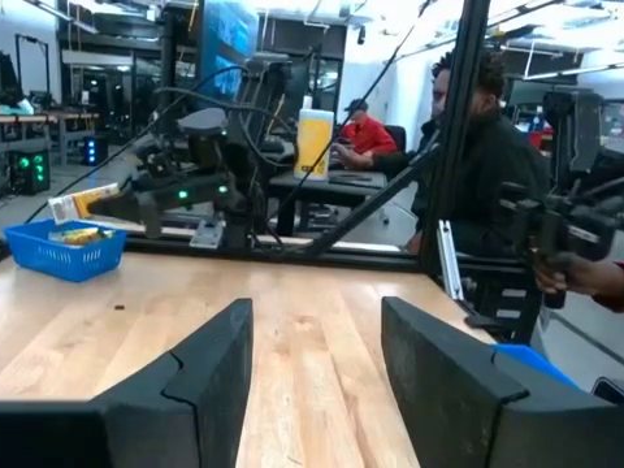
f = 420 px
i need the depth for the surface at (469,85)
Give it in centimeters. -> 71.0
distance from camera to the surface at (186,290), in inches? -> 23.2
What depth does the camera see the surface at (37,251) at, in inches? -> 22.0
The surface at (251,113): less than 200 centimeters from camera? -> Yep
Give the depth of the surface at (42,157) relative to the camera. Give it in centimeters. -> 401.5
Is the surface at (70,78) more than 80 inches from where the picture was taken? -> Yep
